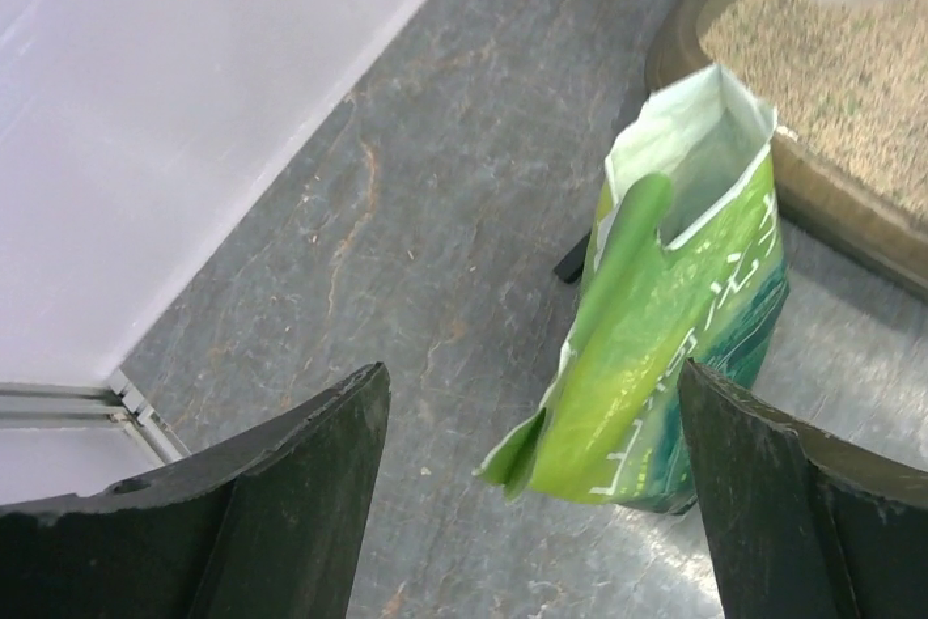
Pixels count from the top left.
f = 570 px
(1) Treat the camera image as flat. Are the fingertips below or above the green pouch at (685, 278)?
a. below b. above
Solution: a
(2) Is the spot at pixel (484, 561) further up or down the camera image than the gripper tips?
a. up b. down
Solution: b
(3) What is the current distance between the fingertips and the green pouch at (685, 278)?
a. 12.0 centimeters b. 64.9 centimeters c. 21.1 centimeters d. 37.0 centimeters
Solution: a
